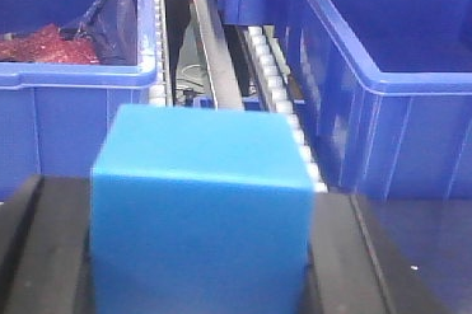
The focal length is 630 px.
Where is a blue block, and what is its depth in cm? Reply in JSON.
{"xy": [204, 192], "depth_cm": 8.9}
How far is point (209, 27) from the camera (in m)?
1.009
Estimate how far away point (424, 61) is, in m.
1.015
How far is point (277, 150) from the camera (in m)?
0.095
